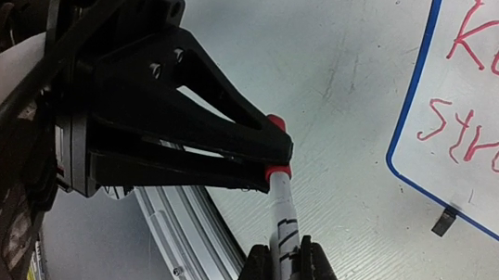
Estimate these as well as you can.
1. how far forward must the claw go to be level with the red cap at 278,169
about 4 centimetres
